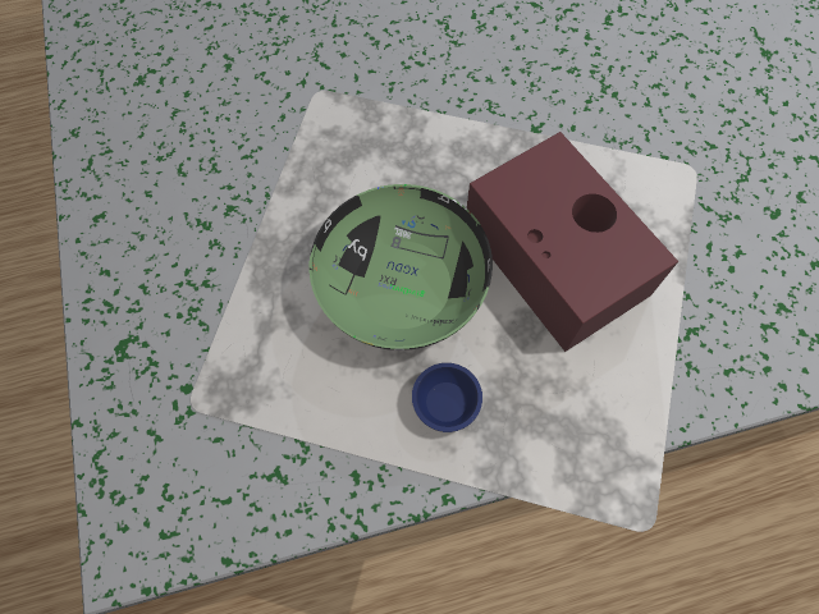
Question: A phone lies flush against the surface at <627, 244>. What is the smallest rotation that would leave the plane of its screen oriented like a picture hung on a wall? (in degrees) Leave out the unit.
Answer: 90

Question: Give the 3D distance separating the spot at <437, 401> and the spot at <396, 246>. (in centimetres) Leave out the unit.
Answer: 15.1

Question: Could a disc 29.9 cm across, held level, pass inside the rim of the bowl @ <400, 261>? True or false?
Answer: False

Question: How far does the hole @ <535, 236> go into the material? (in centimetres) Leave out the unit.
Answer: 0.6

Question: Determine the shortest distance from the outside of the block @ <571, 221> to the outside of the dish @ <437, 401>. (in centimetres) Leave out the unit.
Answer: 8.2

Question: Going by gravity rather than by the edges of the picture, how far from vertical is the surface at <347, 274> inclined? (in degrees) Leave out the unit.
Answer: 50

